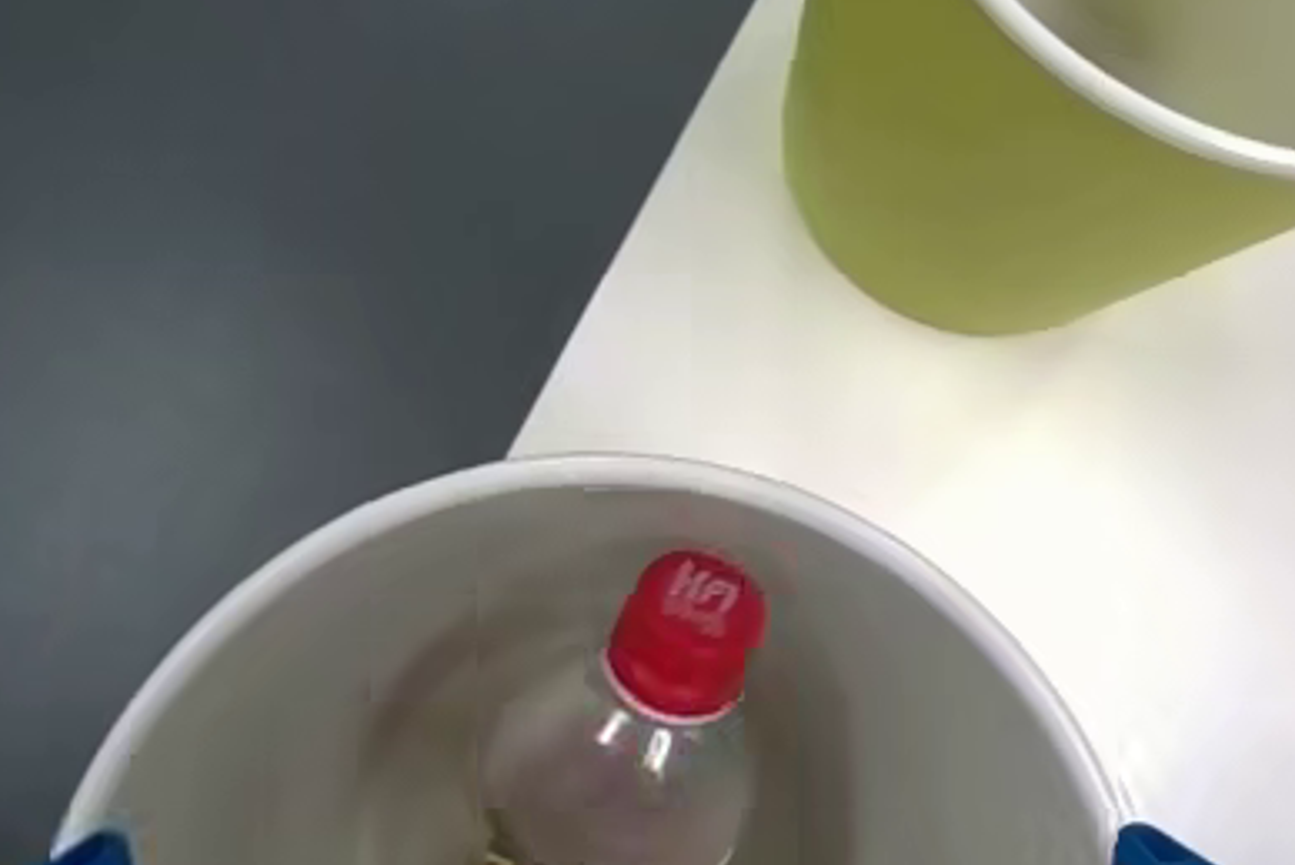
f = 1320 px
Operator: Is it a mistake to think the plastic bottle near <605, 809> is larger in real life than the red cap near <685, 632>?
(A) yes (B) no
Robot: B
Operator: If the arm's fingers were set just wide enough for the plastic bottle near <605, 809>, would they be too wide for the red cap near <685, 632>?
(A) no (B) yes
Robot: B
